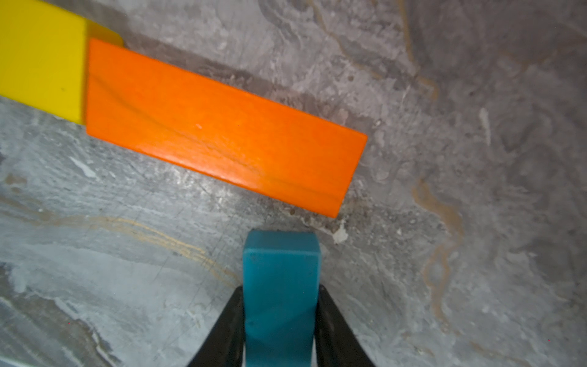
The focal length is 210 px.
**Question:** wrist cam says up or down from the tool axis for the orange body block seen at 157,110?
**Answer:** Up.

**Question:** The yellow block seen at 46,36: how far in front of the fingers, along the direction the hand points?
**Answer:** 8 millimetres.

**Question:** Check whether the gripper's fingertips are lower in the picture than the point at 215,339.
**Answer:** No.

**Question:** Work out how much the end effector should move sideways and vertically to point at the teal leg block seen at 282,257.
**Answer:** Left: 0 millimetres, up: 31 millimetres.

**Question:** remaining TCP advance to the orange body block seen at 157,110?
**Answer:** 5 millimetres.

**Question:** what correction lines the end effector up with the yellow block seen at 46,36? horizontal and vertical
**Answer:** Left: 70 millimetres, up: 97 millimetres.

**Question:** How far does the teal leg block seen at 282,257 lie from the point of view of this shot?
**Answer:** 75 millimetres.

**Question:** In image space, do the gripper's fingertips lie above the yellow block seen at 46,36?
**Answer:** No.

